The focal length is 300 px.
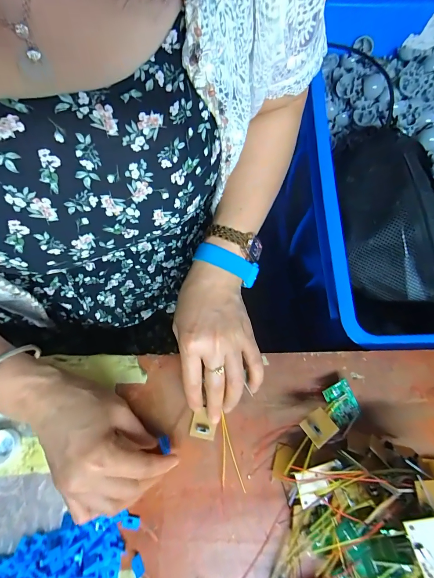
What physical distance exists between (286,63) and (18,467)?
17.67 inches

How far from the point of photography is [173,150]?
205 millimetres

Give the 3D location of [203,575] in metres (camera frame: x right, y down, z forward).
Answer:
(-0.012, 0.262, 0.282)

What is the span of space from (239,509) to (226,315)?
188 mm

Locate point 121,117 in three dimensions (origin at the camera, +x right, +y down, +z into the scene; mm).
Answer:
(-57, -103, 180)

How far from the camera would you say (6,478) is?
0.304m

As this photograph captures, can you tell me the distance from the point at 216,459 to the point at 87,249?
0.771 feet

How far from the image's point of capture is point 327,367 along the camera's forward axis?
1.074 feet

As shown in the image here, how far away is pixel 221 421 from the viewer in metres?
0.309

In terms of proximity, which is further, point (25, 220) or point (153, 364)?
point (153, 364)

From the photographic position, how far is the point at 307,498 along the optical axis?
26.9 centimetres

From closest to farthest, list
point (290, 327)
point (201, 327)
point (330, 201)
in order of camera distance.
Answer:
point (201, 327) → point (330, 201) → point (290, 327)

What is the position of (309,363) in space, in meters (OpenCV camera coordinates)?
(0.102, 0.082, 0.328)

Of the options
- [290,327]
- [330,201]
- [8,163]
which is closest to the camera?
[8,163]

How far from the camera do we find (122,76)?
6.60 inches

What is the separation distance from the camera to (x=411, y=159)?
40.7cm

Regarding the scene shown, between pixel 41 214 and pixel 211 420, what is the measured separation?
0.237 metres

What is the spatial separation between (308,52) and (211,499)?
0.422 meters

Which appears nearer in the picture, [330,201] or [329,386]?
[329,386]

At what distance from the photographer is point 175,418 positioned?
12.38 inches

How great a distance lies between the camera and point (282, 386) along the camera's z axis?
12.77 inches

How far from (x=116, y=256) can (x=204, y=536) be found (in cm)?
28.7
